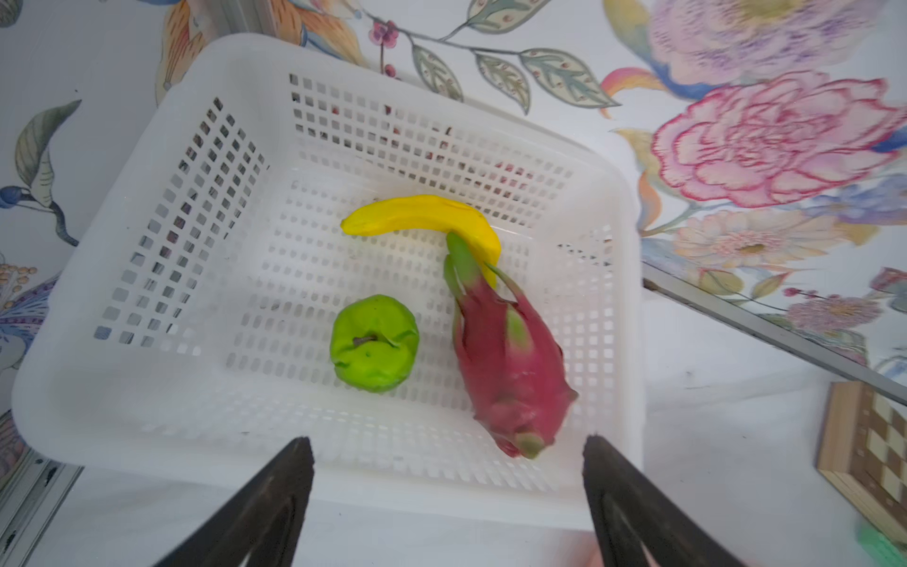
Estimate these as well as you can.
Left or right: which way does the magenta dragon fruit at x=508, y=351 travel to reach the white basket at x=177, y=371 in this shot?
left
Taking the white basket at x=177, y=371 as the fixed target, in which direction, right or left, must the yellow banana travel within the frame?
left
On screen, must the yellow banana move down or up to reach the magenta dragon fruit at x=508, y=351?
down
Compared to the green fruit at x=376, y=331, does the white basket at x=177, y=371 lie to the left or the right in this wrist-camera image?
left
